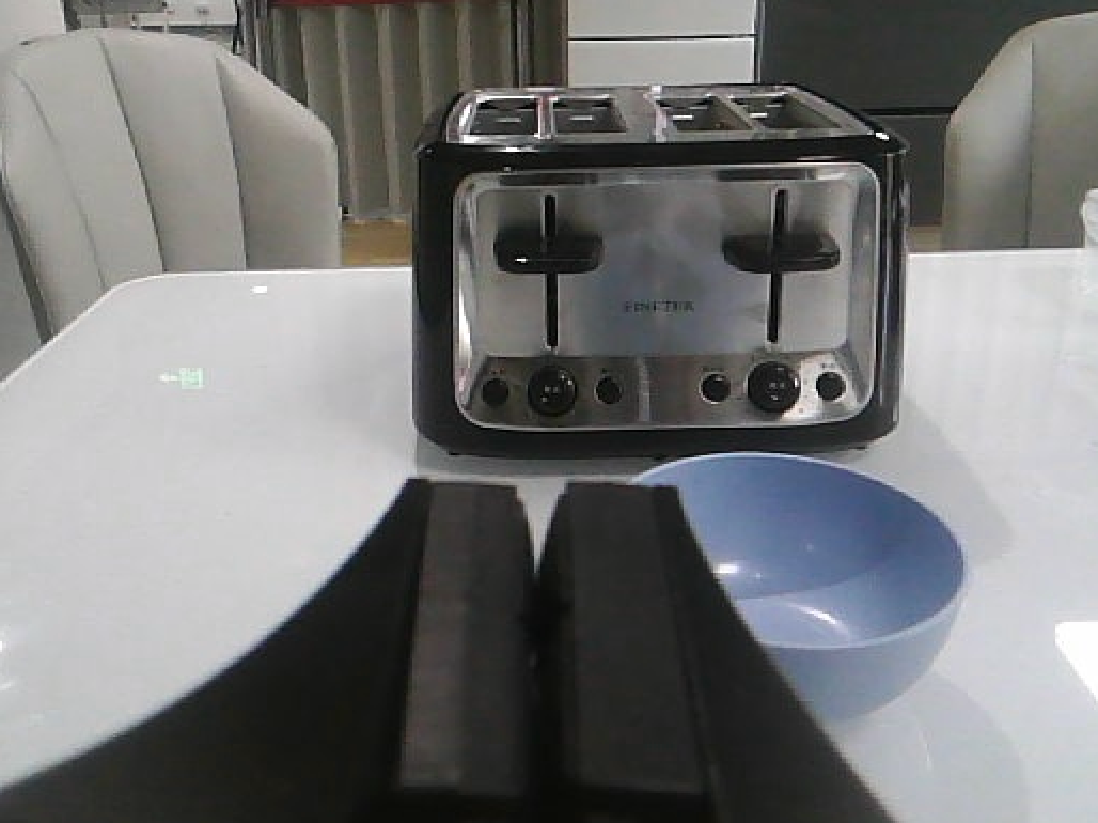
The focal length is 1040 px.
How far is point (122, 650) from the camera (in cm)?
42.9
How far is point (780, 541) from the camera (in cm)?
44.9
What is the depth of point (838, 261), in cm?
53.1
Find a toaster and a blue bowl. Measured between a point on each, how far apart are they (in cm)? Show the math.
Toaster: pixel (661, 272), depth ≈ 53.5 cm
Blue bowl: pixel (832, 571), depth ≈ 43.9 cm
Difference in the image plane ≈ 14.3 cm
Depth difference = 53.5 - 43.9 = 9.6 cm
Total distance = √(difference in the image plane² + depth difference²) = √(14.3² + 9.6²) = 17.2 cm
